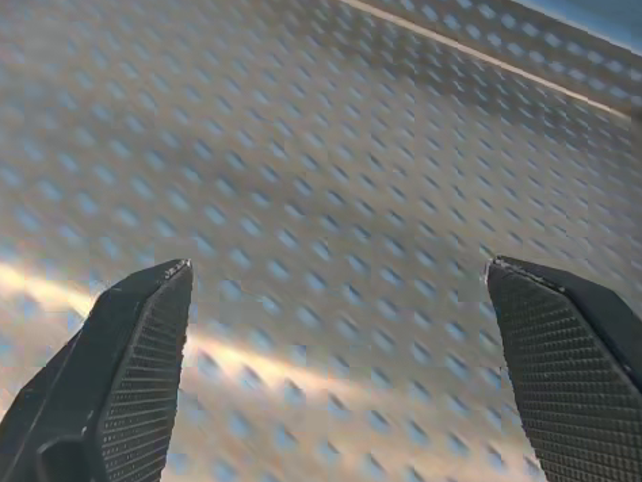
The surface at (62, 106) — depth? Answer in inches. 8.8
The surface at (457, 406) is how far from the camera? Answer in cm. 21.9
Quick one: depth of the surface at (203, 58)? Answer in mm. 274
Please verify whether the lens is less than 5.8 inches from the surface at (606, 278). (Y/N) N
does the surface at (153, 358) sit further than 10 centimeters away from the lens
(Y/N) N
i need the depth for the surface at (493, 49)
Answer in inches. 14.0
